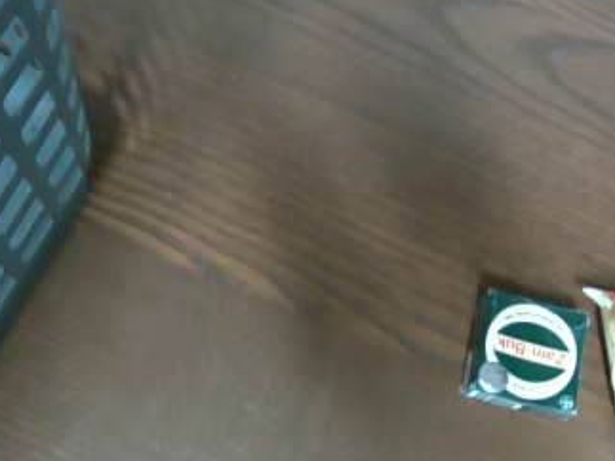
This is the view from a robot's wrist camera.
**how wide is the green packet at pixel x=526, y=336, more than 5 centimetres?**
yep

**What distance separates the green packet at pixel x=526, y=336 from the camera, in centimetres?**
That's 35.9 centimetres.

